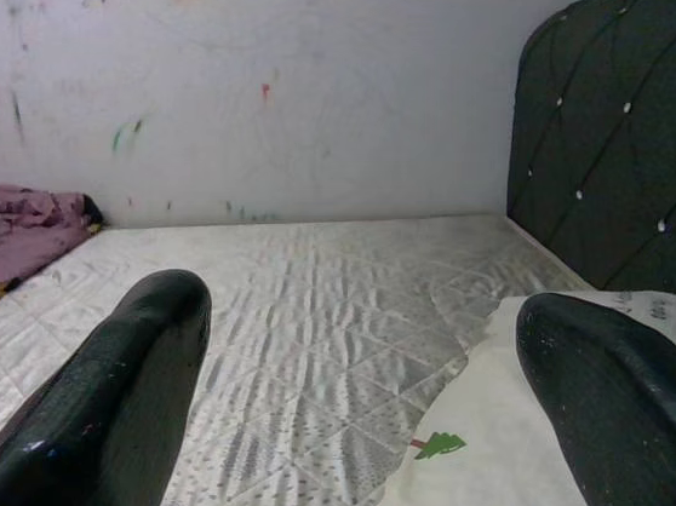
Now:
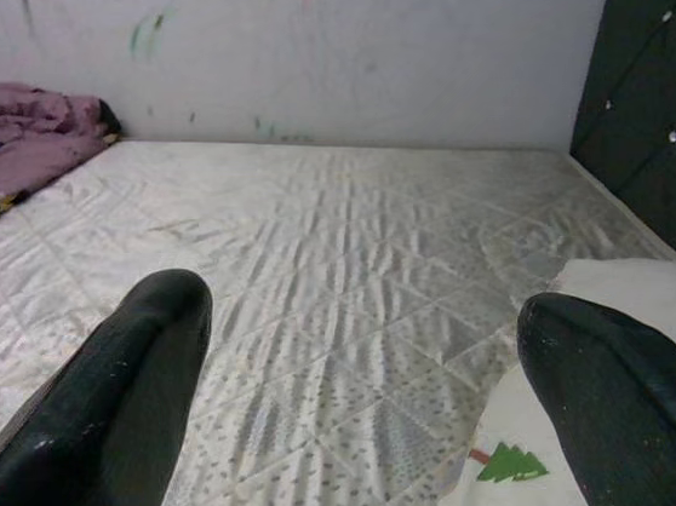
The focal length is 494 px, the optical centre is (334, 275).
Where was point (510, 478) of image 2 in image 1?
[438, 453]
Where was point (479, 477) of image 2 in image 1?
[416, 457]
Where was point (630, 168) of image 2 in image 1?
[553, 224]
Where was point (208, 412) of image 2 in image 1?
[197, 449]
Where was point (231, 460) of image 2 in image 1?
[219, 485]
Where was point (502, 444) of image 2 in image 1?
[435, 433]
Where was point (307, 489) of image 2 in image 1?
[285, 501]
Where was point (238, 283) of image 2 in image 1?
[217, 343]
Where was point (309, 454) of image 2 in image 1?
[286, 474]
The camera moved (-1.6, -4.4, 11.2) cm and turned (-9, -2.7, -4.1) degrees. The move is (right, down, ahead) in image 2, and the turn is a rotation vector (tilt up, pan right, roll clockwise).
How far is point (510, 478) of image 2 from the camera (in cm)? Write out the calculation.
In image 1: (438, 453)
Lens distortion: small
Without the rotation = (438, 453) rotated by (9, 2.7, 4.1) degrees = (448, 378)
Shift in y = 378 - 478 = -100 px
Pixels from centre = 378 - 275 = 103 px
Depth = (focal length * move down - pixels from centre * move ahead) / shift = (494 * (-4.4) - 103 * 11.2) / (-100) = (-2173.6 - 1153.6) / (-100) = -3327.2 / (-100) = 33.3 cm
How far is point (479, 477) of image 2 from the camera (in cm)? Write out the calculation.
In image 1: (416, 457)
Lens distortion: small
Without the rotation = (416, 457) rotated by (9, 2.7, 4.1) degrees = (426, 380)
Shift in y = 380 - 477 = -97 px
Pixels from centre = 380 - 275 = 105 px
Depth = (focal length * move down - pixels from centre * move ahead) / shift = (494 * (-4.4) - 105 * 11.2) / (-97) = (-2173.6 - 1176) / (-97) = -3349.6 / (-97) = 34.5 cm
